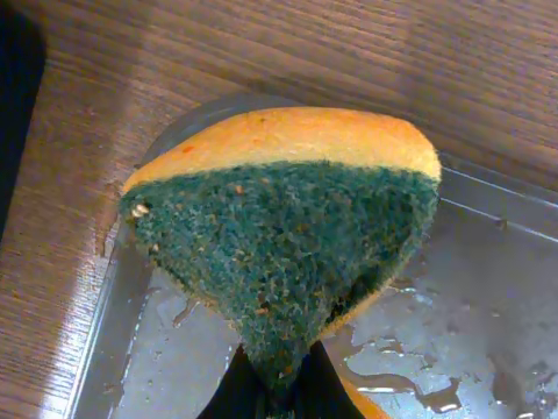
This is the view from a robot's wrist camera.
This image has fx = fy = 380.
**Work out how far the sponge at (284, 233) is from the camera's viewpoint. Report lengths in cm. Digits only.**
7.4

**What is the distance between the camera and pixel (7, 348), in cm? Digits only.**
17.5

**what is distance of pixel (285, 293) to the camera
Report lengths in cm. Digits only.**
7.4

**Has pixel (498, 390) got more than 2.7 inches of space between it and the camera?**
yes

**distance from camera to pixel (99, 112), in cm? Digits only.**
16.2

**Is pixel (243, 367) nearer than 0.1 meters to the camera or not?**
yes

